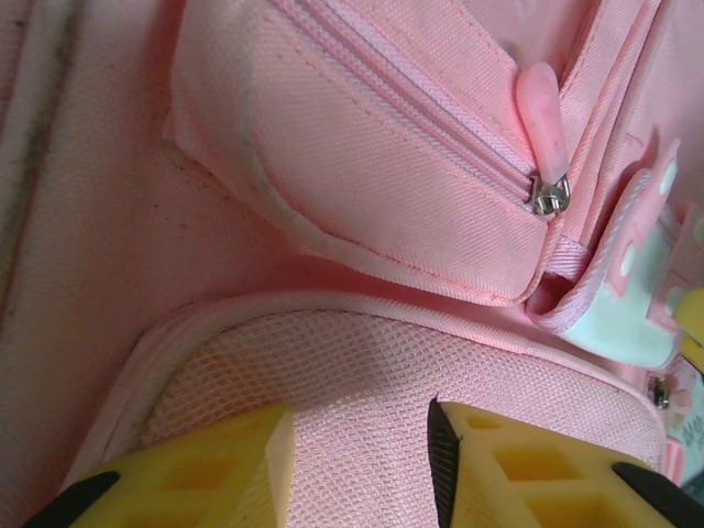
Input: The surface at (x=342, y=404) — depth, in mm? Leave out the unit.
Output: 96
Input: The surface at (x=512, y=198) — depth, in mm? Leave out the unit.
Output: 129
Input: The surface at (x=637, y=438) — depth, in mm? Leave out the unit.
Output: 163
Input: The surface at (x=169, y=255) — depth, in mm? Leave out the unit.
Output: 92
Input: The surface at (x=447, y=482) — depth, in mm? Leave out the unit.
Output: 79
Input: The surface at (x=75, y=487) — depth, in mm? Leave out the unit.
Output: 60
